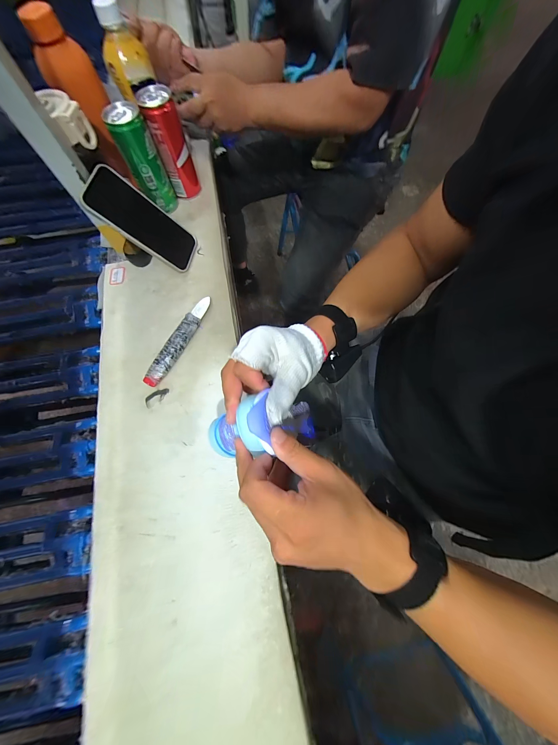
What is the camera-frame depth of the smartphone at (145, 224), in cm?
40.8
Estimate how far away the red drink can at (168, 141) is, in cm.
45.5
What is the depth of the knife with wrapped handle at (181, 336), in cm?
40.6
